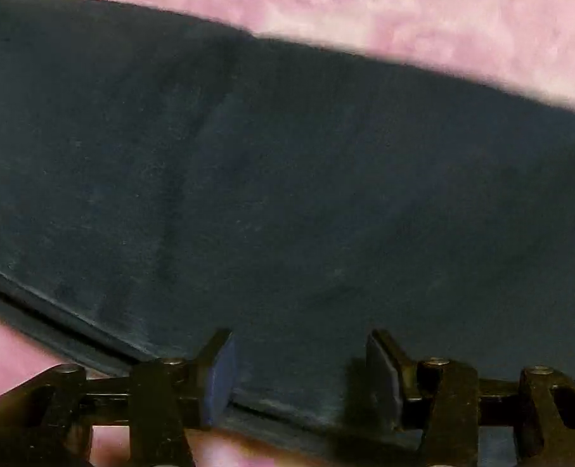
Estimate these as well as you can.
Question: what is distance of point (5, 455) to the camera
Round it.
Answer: 6 cm

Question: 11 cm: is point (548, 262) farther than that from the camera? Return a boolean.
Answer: True

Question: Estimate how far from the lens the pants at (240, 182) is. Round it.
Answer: 19 cm

